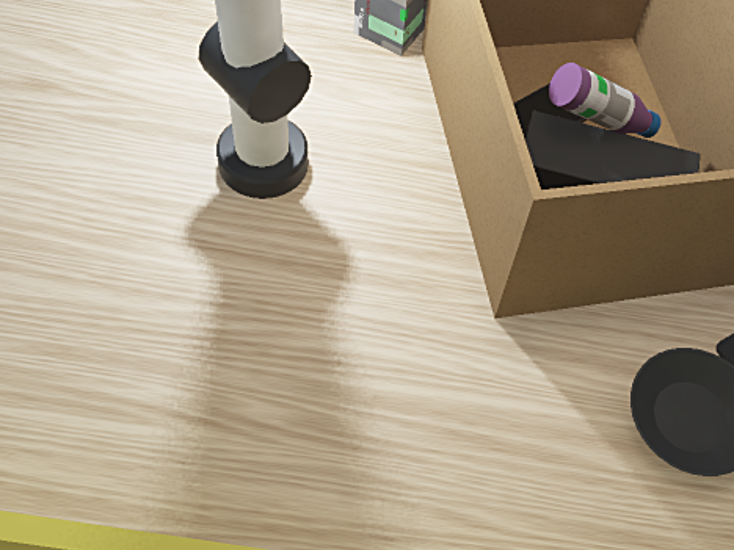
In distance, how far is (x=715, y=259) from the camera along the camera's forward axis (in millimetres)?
942

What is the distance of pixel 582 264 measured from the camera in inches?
35.45

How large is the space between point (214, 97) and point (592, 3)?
487 mm

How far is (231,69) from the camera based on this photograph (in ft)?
2.94

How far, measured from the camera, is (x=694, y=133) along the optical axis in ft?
3.48

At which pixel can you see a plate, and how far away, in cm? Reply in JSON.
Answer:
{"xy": [697, 411], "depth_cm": 92.1}

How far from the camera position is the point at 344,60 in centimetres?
115.7

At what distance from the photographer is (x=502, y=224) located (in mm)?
893

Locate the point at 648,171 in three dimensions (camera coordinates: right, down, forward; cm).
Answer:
(30.4, -11.2, 95.9)

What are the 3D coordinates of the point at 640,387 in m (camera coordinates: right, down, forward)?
(0.282, 0.117, 0.918)

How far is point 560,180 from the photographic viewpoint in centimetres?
96.4

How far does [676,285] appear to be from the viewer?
3.221 ft

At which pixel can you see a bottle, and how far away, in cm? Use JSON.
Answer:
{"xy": [601, 102], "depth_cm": 92.6}
